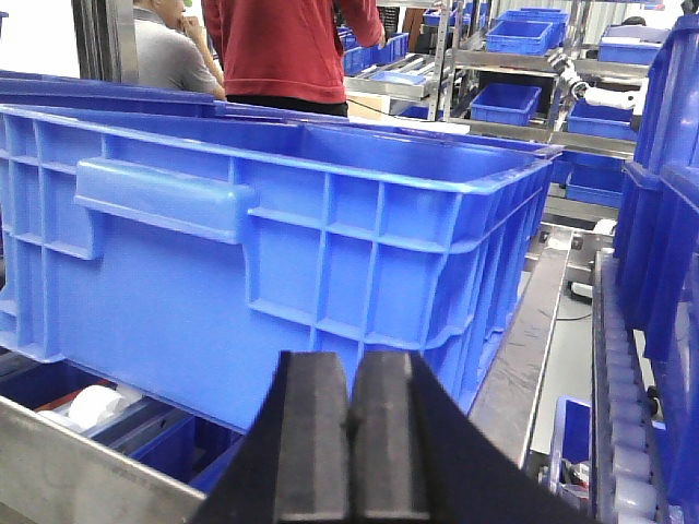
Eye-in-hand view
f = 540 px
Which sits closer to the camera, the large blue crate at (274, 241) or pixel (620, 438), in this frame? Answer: The closer one is the large blue crate at (274, 241).
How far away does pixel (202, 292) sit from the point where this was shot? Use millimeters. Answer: About 297 mm from the camera.
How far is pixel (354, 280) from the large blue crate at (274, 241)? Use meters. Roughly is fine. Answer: I get 0.04 m.
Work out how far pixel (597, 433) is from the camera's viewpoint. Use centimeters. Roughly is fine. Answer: Approximately 41 cm.
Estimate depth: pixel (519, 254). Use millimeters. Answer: Depth: 521 mm.
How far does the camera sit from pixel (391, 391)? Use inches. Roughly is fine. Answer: Its depth is about 4 in.
